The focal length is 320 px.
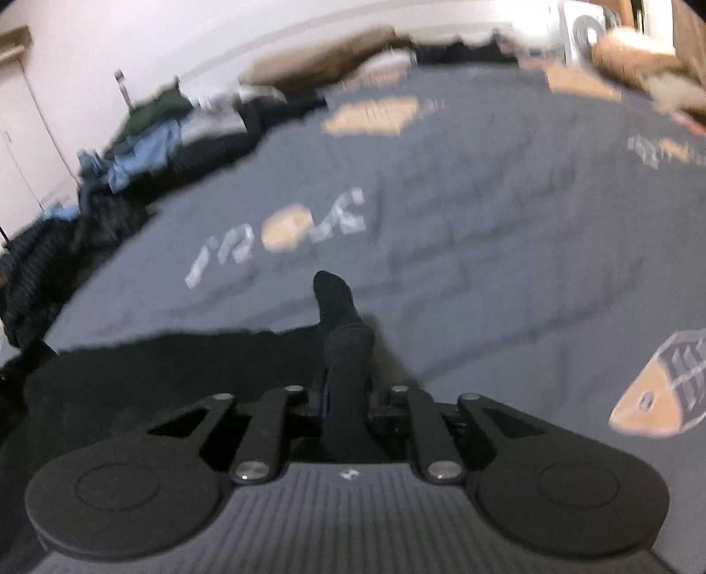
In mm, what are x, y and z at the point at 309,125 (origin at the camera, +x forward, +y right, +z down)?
(668, -87, -386)

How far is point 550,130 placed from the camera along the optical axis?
0.343m

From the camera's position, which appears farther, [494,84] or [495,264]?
[494,84]

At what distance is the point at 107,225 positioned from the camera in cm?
48.3

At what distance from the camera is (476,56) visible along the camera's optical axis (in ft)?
2.775

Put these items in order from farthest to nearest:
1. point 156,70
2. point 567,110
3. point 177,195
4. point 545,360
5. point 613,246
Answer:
point 156,70
point 177,195
point 567,110
point 613,246
point 545,360

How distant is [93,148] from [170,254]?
2131 mm

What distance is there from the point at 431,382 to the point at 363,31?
4.548 feet

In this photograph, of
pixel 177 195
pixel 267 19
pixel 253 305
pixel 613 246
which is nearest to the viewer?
pixel 613 246

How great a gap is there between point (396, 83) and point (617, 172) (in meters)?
0.746

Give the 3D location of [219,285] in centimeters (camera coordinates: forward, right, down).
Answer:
(30.3, -12.5, -1.1)

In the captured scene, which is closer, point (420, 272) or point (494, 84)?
point (420, 272)

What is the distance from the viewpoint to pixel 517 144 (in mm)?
335

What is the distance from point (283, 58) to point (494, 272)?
1255 mm

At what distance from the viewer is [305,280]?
0.271 meters

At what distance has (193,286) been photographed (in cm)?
31.6

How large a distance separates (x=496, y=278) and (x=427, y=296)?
1.99 inches

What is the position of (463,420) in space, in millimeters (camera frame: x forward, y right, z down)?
(81, 31, 34)

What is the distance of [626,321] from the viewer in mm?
148

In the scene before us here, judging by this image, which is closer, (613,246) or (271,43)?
(613,246)

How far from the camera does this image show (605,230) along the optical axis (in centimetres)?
20.1

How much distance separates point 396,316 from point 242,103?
757 mm

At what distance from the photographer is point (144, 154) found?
57.6 cm
